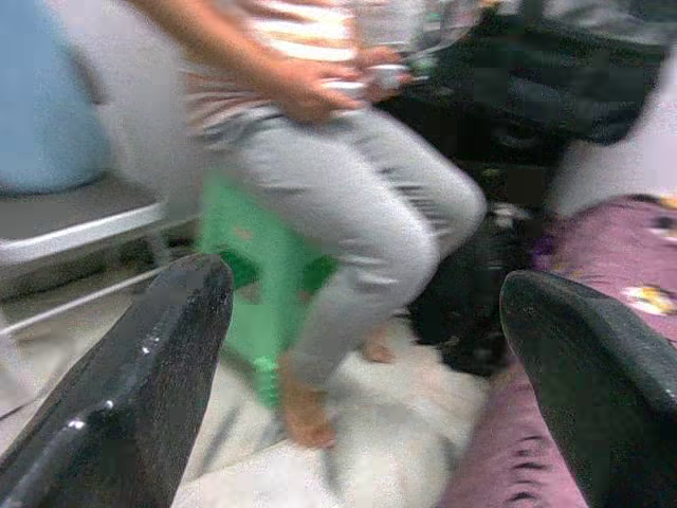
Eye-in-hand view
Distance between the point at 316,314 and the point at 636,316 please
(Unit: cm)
72.5
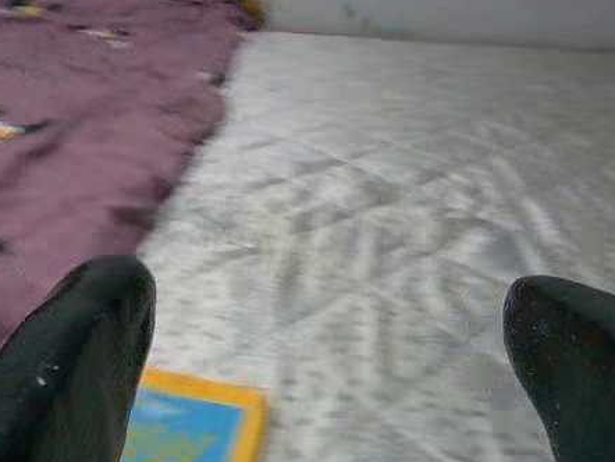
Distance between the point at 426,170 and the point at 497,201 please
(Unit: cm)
9.5
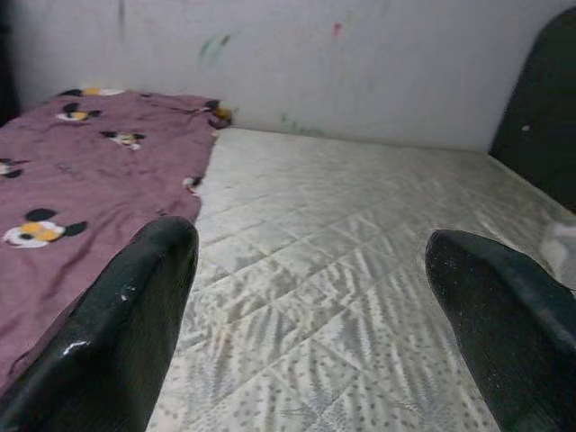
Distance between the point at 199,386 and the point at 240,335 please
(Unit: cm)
9.8
